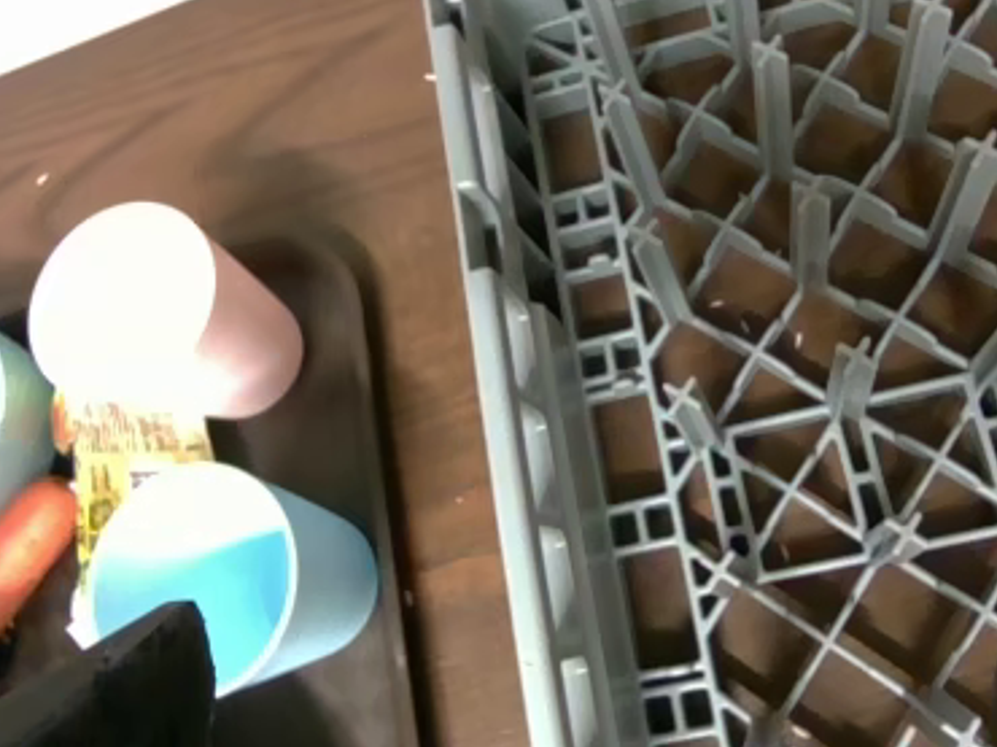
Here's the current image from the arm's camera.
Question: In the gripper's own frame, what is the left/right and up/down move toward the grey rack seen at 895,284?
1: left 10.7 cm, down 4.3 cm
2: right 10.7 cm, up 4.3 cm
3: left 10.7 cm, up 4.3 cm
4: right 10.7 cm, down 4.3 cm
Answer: 4: right 10.7 cm, down 4.3 cm

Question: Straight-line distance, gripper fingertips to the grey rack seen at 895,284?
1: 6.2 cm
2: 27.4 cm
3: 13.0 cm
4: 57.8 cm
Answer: 2: 27.4 cm

